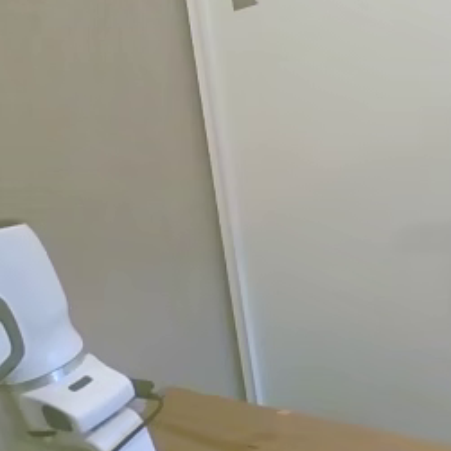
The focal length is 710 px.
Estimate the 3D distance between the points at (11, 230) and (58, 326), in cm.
8.9
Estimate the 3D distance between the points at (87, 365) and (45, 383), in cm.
4.1
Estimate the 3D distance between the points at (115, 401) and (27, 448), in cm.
15.5
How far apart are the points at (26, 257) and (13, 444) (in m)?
0.227
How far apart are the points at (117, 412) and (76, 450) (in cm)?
6.5
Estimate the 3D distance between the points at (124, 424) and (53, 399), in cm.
6.3
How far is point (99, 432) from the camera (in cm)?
58.5
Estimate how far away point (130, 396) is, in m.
0.607
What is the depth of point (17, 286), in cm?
57.2
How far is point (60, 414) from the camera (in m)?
0.585
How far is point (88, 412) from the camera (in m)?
0.576
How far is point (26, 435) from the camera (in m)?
0.686
